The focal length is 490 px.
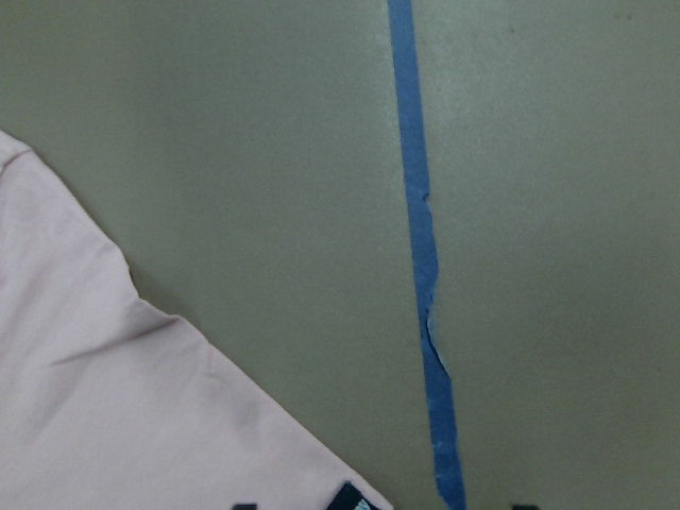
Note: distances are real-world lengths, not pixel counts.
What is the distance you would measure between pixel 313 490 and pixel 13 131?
8.22 inches

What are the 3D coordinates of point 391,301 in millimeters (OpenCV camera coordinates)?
(20, 19, 197)

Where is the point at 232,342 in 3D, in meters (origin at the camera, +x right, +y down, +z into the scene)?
(-0.045, 0.037, 0.201)

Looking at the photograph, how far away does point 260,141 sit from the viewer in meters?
0.213

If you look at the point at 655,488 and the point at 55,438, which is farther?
the point at 55,438

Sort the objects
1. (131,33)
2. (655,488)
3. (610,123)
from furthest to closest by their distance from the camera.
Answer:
(131,33), (610,123), (655,488)

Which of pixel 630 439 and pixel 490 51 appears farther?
pixel 490 51

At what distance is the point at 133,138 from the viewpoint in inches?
8.66

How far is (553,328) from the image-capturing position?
0.614 feet

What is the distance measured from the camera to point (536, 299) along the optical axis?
0.622 feet

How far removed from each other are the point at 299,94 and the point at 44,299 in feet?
0.463

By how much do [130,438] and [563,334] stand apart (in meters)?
0.175

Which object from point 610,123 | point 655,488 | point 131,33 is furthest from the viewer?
point 131,33

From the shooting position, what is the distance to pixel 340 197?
0.205m

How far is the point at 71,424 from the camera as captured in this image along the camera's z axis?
0.652 feet

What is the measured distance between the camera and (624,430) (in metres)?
0.179

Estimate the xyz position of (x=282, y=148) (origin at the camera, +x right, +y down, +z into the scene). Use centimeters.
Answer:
(-2.5, -4.5, 21.1)

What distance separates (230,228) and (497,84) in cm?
12.8

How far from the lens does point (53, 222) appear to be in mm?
216

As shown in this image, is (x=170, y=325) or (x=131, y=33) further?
(x=131, y=33)

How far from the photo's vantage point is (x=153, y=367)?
0.202 meters

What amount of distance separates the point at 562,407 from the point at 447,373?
43 millimetres
